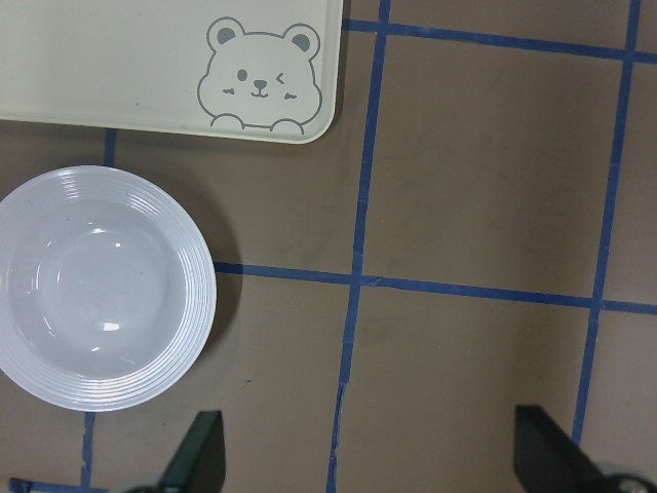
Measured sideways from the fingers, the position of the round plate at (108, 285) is 9 inches to the left.
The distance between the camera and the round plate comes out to 18 inches.
